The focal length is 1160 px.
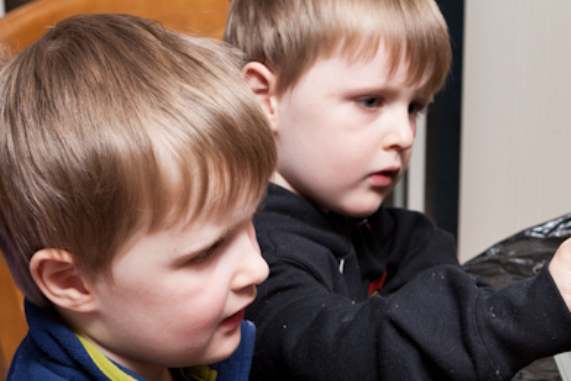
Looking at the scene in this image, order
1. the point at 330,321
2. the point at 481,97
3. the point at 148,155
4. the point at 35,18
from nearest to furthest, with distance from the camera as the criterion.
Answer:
the point at 148,155 → the point at 330,321 → the point at 35,18 → the point at 481,97

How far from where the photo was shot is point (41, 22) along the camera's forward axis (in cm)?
132

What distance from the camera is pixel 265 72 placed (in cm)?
100

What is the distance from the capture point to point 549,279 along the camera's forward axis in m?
0.78

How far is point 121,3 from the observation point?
1379mm

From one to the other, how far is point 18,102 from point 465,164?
60.9 inches

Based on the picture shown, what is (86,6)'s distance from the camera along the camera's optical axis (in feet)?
4.45

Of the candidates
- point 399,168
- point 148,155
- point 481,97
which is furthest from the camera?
point 481,97

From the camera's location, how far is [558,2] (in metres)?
2.05

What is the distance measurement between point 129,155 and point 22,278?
0.12 meters

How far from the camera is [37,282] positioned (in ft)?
2.35

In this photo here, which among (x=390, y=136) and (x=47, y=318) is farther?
(x=390, y=136)

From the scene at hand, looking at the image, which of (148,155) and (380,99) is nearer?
(148,155)

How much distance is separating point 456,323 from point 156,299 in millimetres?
227

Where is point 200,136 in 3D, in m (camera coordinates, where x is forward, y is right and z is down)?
(0.70, -0.05, -0.03)

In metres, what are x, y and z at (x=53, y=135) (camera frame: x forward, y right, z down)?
(0.70, -0.13, -0.03)

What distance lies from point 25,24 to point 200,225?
26.4 inches

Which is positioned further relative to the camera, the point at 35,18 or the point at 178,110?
the point at 35,18

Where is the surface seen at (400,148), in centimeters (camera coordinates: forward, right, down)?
(100, 10, -4)

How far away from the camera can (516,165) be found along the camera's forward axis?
216cm

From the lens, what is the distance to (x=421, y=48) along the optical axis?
0.99m

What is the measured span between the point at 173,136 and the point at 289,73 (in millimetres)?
316

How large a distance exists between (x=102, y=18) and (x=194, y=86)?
0.31 feet
